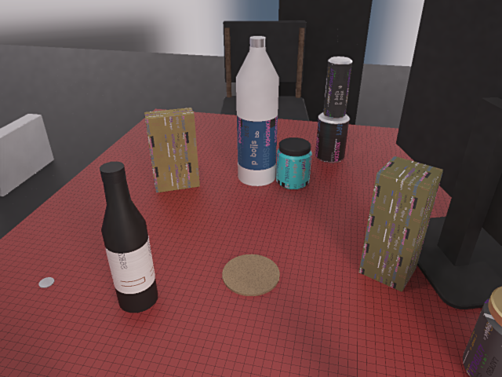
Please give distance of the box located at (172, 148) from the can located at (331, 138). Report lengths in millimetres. 378
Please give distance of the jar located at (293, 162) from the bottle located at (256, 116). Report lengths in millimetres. 126
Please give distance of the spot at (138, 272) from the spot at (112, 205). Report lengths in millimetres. 108
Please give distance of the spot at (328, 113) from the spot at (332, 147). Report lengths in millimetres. 82
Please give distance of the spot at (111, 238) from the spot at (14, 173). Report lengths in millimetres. 2108
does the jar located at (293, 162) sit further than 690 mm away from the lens Yes.
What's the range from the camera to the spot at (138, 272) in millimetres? 574
